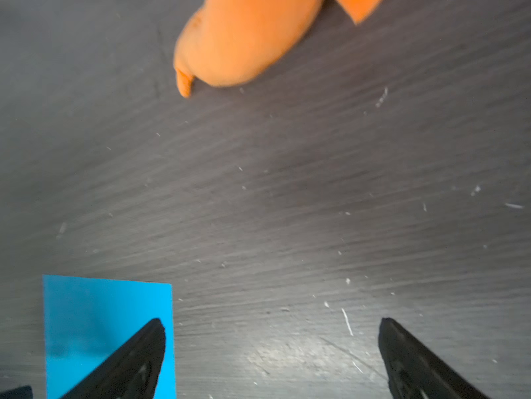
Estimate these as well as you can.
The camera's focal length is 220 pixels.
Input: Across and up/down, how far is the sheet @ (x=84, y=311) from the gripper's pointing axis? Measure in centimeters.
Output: Shift 20.1 centimeters to the left and 11.8 centimeters down.
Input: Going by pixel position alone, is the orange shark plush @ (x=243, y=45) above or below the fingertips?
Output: The orange shark plush @ (x=243, y=45) appears above the fingertips in the frame.
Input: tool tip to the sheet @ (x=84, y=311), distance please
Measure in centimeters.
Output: Around 25.5 centimeters to the sheet @ (x=84, y=311).
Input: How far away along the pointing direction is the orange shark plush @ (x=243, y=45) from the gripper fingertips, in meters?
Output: 0.091 meters or so.
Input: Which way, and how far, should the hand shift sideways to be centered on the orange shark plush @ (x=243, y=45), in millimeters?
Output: From here, 16 millimeters to the left.
